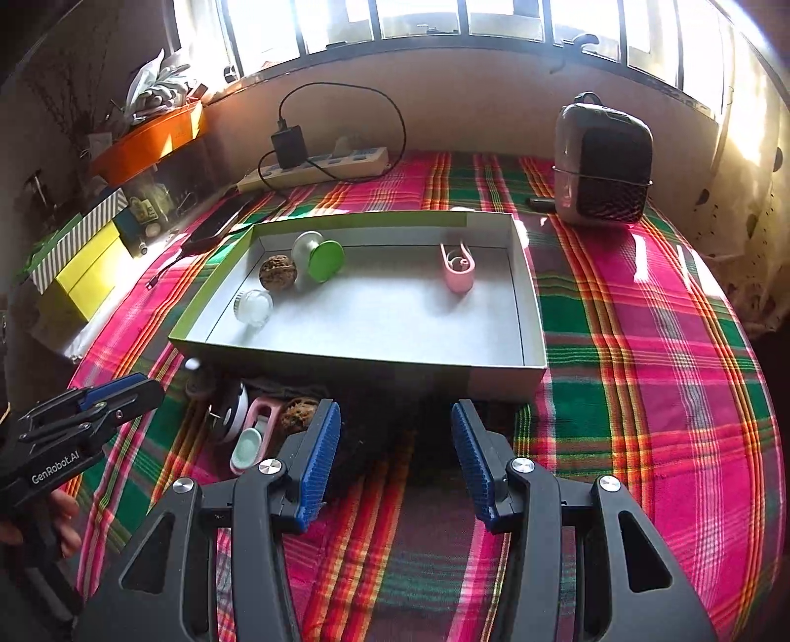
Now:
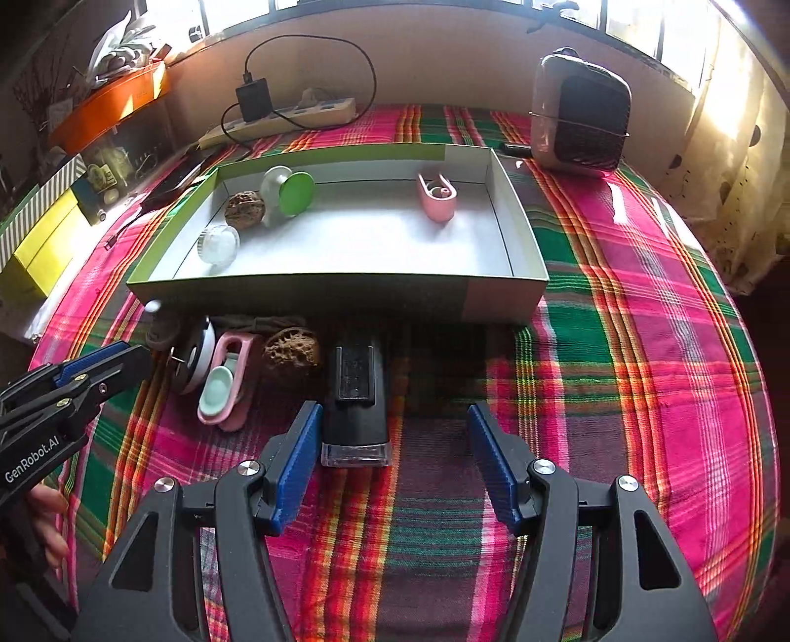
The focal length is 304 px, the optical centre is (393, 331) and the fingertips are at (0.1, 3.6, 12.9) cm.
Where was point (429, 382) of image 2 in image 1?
[431, 454]
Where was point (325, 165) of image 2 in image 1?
[354, 229]
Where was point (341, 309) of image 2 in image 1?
[359, 384]
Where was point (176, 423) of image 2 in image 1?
[211, 468]
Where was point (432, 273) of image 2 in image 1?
[437, 364]
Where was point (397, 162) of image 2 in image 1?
[421, 229]
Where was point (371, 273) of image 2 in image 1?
[386, 360]
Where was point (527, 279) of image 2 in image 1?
[525, 368]
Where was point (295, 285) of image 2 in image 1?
[319, 363]
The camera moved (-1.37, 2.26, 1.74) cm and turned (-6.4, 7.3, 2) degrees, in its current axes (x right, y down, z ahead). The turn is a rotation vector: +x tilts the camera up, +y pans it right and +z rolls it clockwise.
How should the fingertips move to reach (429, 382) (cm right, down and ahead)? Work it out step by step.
Same point in image 1: (431, 454)
Lens distortion: too large to triangulate
Depth by eye ≈ 13.5 cm
Right of the camera = (x - centre x) · depth / focal length = (429 - 393) · 13.5 / 304 = 1.6 cm
Down from the camera = (y - centre y) · depth / focal length = (382 - 331) · 13.5 / 304 = 2.3 cm
From the fingertips = (right, down, depth) - fingertips = (1.6, 2.3, 13.5) - (0.1, 3.6, 12.9) = (1.5, -1.3, 0.6) cm
Would the fingertips close on that exact spot? maybe
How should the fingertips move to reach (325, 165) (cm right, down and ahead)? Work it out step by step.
Same point in image 1: (354, 229)
Lens distortion: too large to triangulate
Depth by eye ≈ 22.0 cm
Right of the camera ≈ -5.6 cm
Down from the camera ≈ -13.7 cm
From the fingertips = (right, down, depth) - fingertips = (-5.6, -13.7, 22.0) - (0.1, 3.6, 12.9) = (-5.7, -17.3, 9.1) cm
Would the fingertips close on that exact spot? no
